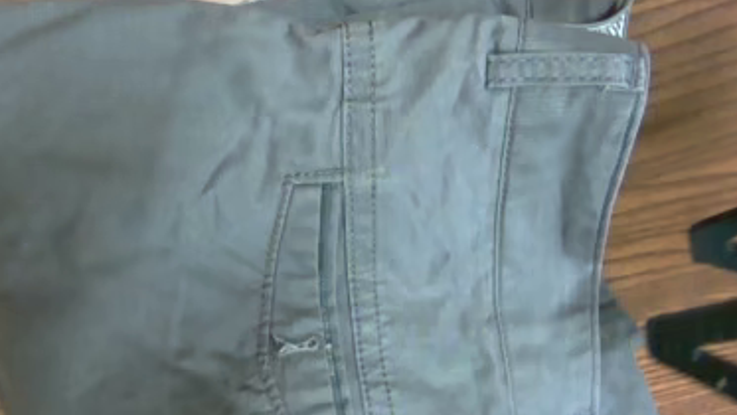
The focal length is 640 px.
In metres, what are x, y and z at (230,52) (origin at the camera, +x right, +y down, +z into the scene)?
(-0.053, -0.059, 0.240)

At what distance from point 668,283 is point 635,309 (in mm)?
22

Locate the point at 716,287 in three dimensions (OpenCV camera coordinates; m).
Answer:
(0.179, 0.042, 0.358)

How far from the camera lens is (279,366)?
243 mm

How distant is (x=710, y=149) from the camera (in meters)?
0.345

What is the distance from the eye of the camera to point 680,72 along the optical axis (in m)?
0.334

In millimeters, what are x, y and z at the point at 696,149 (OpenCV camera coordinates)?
(161, -29, 343)

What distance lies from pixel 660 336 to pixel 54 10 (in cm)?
24.4

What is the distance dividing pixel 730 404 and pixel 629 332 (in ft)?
0.283

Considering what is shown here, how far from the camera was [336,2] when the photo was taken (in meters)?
0.277

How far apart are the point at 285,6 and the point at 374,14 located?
3.9cm

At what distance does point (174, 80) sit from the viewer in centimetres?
23.5

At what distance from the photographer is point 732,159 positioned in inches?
13.76

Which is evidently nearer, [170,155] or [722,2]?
[170,155]

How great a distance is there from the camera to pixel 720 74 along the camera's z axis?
34.1 centimetres

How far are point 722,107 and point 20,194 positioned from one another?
329 mm

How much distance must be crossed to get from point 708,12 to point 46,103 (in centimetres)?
30.7

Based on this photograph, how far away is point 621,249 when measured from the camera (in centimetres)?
33.7

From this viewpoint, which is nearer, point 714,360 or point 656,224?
point 714,360

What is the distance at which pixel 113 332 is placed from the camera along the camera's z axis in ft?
0.742
